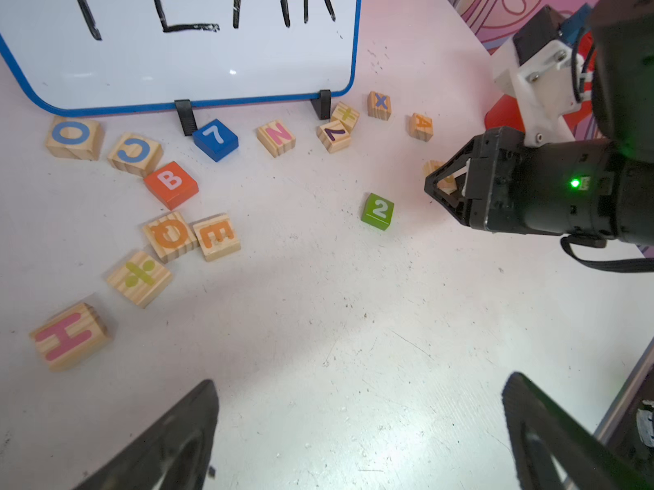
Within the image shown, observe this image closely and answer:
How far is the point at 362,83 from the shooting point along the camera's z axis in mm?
390

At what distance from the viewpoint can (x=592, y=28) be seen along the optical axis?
0.358 ft

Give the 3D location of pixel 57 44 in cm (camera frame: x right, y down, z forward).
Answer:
(-20.0, -14.1, 22.0)

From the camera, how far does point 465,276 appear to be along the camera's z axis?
311mm

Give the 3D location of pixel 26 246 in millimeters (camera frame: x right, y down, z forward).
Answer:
(-218, 1, 219)

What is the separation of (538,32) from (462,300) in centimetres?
23.2

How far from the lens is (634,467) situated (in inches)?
10.65

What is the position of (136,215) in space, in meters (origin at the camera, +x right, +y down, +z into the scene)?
(-0.160, -0.024, 0.246)

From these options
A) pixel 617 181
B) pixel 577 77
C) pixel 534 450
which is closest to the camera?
pixel 534 450

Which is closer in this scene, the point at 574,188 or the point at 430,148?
the point at 574,188

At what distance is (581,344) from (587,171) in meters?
0.283

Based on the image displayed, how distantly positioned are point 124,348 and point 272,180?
0.590 feet

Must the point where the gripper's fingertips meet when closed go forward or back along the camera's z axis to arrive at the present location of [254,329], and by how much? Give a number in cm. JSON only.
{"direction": "forward", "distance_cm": 14.0}

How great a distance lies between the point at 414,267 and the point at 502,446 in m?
0.177

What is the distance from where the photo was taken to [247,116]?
31.5cm

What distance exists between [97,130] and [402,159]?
316mm

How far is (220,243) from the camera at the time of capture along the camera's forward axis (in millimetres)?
242

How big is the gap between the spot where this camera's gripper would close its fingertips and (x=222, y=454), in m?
0.158

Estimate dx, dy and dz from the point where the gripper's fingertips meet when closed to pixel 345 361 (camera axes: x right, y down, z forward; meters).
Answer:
(0.009, 0.047, 0.147)

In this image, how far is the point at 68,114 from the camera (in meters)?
0.246

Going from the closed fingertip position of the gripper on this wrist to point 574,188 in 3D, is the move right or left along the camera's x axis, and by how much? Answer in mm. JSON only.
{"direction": "right", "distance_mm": 142}

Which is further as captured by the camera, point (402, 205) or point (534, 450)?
point (402, 205)

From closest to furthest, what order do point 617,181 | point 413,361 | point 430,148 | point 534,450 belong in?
point 534,450 → point 617,181 → point 413,361 → point 430,148

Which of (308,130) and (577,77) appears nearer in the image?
(577,77)

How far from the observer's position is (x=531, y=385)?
0.077 m

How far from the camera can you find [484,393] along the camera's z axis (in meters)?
0.264

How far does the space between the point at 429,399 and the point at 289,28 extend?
36.3 centimetres
